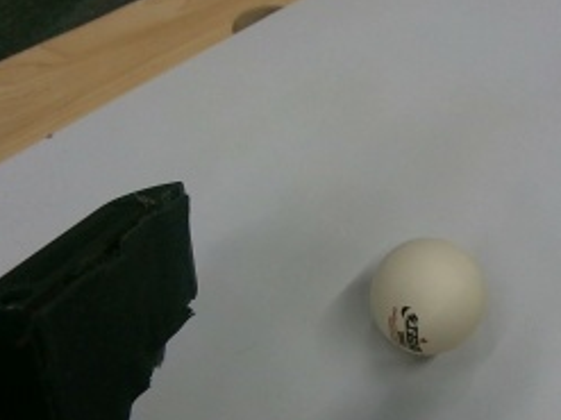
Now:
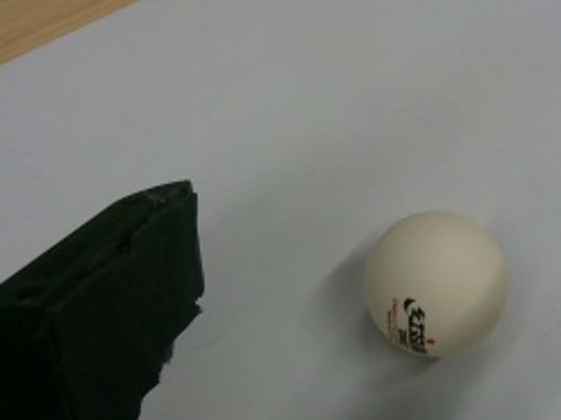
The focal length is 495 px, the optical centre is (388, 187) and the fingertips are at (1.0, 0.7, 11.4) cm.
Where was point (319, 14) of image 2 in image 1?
[329, 71]
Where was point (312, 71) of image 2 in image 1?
[323, 120]
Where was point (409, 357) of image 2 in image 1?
[408, 356]
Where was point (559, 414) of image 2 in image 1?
[535, 402]
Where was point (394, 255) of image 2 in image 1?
[392, 273]
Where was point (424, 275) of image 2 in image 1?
[417, 287]
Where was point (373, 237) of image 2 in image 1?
[377, 260]
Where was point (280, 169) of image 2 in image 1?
[296, 204]
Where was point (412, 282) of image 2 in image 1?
[407, 293]
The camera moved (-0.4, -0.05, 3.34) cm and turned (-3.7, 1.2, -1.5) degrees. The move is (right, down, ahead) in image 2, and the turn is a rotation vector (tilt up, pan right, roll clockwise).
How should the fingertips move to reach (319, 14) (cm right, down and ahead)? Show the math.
Same point in image 1: (329, 71)
Lens distortion: small
Corrected for the turn = (329, 71) rotated by (3.7, -1.2, 1.5) degrees = (321, 35)
Parallax in y = 35 − 14 = 21 px
Pixels from centre = 35 − 187 = -152 px
Depth = (focal length × move down − pixels from centre × move ahead) ÷ parallax = (495 × (-0.05) − (-152) × 3.34) ÷ 21 = (-24.75 − (-507.68)) ÷ 21 = 482.93 ÷ 21 = 23.0 cm
Right of the camera = (x − centre x) × depth ÷ focal length = (319 − 388) × 23.0 ÷ 495 = -3.2 cm
Down from the camera = (y − centre y) × depth ÷ focal length = (14 − 187) × 23.0 ÷ 495 = -8.0 cm
From the fingertips = (right, down, depth) − fingertips = (-3.2, -8.0, 23.0) − (1.0, 0.7, 11.4) = (-4.2, -8.7, 11.6) cm
Between the fingers? no
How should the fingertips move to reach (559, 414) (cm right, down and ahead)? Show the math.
Same point in image 1: (535, 402)
Lens distortion: small
Corrected for the turn = (535, 402) rotated by (3.7, -1.2, 1.5) degrees = (515, 367)
Parallax in y = 367 − 414 = -47 px
Pixels from centre = 367 − 187 = 180 px
Depth = (focal length × move down − pixels from centre × move ahead) ÷ parallax = (495 × (-0.05) − 180 × 3.34) ÷ (-47) = (-24.75 − 601.2) ÷ (-47) = -625.95 ÷ (-47) = 13.3 cm
Right of the camera = (x − centre x) × depth ÷ focal length = (559 − 388) × 13.3 ÷ 495 = 4.6 cm
Down from the camera = (y − centre y) × depth ÷ focal length = (414 − 187) × 13.3 ÷ 495 = 6.1 cm
From the fingertips = (right, down, depth) − fingertips = (4.6, 6.1, 13.3) − (1.0, 0.7, 11.4) = (3.6, 5.4, 1.9) cm
Between the fingers? no
